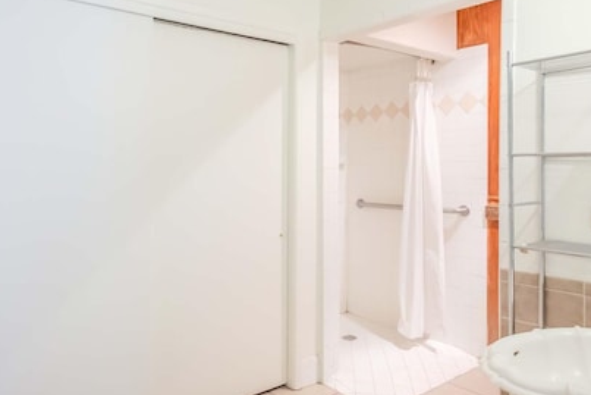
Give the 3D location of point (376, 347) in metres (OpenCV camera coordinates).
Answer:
(0.55, 1.04, 3.37)

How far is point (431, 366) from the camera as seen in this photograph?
10.1ft

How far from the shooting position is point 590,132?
1.73m

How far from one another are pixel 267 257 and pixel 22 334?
1.22 metres

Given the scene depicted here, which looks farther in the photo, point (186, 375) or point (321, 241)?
point (321, 241)

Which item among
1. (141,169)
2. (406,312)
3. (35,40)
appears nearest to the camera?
(35,40)

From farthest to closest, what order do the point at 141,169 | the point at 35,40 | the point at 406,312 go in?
the point at 406,312 > the point at 141,169 > the point at 35,40

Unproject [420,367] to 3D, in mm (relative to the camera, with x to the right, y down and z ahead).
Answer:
(768, 1060, 3060)

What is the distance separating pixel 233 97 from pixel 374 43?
0.99 metres

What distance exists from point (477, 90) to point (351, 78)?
109 centimetres

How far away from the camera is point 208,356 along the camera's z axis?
2.35 metres

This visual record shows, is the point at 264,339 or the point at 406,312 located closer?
the point at 264,339

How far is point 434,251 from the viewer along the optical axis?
336 cm

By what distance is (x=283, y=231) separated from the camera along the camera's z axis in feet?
8.55

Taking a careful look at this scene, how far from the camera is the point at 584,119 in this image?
174cm

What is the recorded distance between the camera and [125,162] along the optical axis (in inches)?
77.1

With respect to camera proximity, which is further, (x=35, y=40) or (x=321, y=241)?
(x=321, y=241)

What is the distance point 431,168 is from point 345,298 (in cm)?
145

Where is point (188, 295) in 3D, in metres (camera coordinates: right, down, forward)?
(-0.53, 0.47, 2.25)

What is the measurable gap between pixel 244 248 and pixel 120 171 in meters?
0.79

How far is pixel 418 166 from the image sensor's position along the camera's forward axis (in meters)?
3.31

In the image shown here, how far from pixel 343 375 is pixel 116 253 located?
161 centimetres

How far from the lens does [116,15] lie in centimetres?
189
